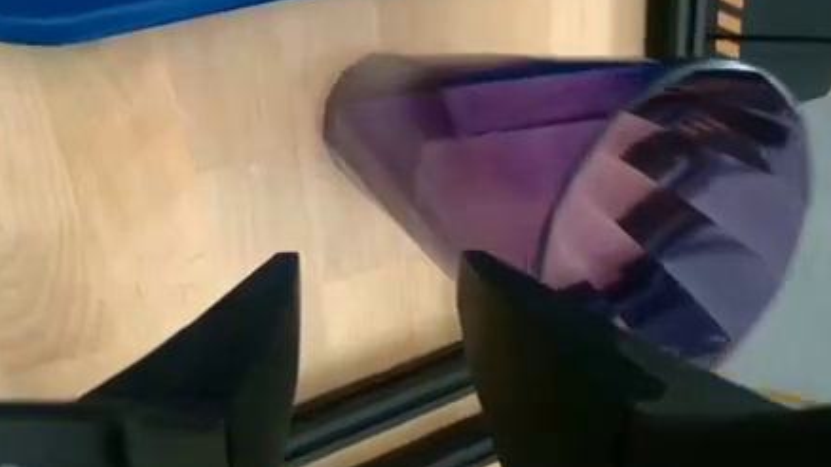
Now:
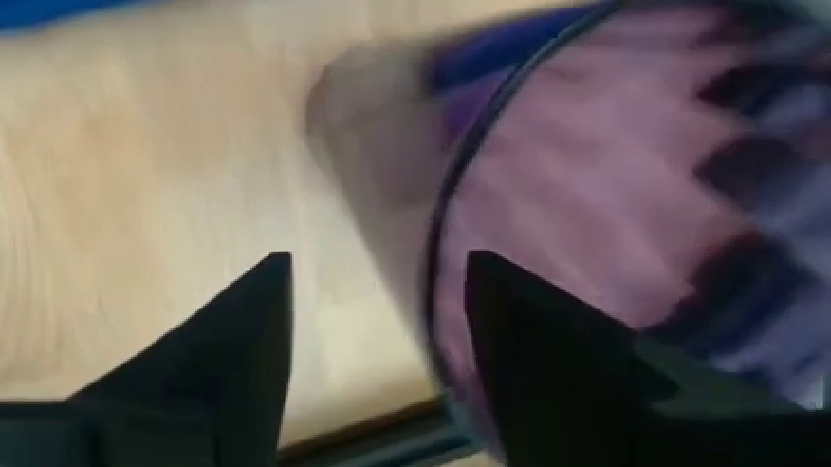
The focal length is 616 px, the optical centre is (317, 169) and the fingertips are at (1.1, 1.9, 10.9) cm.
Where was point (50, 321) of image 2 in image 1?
[91, 306]
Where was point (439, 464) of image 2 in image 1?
[429, 410]
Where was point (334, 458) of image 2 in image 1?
[338, 413]
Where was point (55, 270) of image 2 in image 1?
[98, 259]
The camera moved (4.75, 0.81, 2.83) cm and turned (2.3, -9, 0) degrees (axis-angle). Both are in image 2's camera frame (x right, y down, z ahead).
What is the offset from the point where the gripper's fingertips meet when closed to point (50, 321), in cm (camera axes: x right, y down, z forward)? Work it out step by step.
Match in image 1: (91, 306)
Lens distortion: small
With the camera's turn undone = (91, 306) rotated by (-2.3, 9, 0) degrees = (194, 326)
Disparity in x = 194 - 50 = 144 px
Pixels from centre = 194 - 317 = -123 px
Depth = (focal length × move right - pixels from centre × move ahead) / disparity = (616 × 4.75 - (-123) × 2.83) / 144 = (2926 - (-348.09)) / 144 = 3274.09 / 144 = 22.7 cm
Right of the camera = (x - centre x) × depth / focal length = (50 - 317) × 22.7 / 616 = -9.8 cm
Down from the camera = (y - centre y) × depth / focal length = (321 - 169) × 22.7 / 616 = 5.6 cm
From the fingertips = (right, down, depth) - fingertips = (-9.8, 5.6, 22.7) - (1.1, 1.9, 10.9) = (-10.9, 3.7, 11.8) cm
Would closing now pinch that exact spot? no
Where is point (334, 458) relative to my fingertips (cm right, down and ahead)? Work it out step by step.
Match in image 1: (338, 413)
Lens distortion: small
With the camera's turn undone = (338, 413) rotated by (-2.3, 9, 0) degrees = (437, 447)
Disparity in x = 437 - 334 = 103 px
Pixels from centre = 437 - 317 = 120 px
Depth = (focal length × move right - pixels from centre × move ahead) / disparity = (616 × 4.75 - 120 × 2.83) / 103 = (2926 - 339.6) / 103 = 2586.4 / 103 = 25.1 cm
Right of the camera = (x - centre x) × depth / focal length = (334 - 317) × 25.1 / 616 = 0.7 cm
Down from the camera = (y - centre y) × depth / focal length = (458 - 169) × 25.1 / 616 = 11.8 cm
From the fingertips = (right, down, depth) - fingertips = (0.7, 11.8, 25.1) - (1.1, 1.9, 10.9) = (-0.4, 9.9, 14.2) cm
Would closing now pinch that exact spot? no
